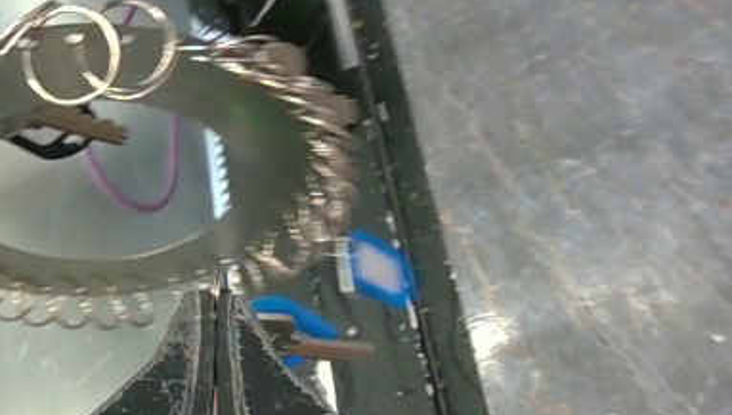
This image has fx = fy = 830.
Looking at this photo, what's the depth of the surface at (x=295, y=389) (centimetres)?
approx. 10 cm
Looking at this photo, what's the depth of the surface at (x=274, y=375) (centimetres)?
approx. 10 cm
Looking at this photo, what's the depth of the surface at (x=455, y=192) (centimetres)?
approx. 54 cm
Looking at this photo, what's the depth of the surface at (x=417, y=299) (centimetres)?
approx. 53 cm
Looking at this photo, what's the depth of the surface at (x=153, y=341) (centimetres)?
approx. 58 cm
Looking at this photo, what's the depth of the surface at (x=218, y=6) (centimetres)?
approx. 52 cm
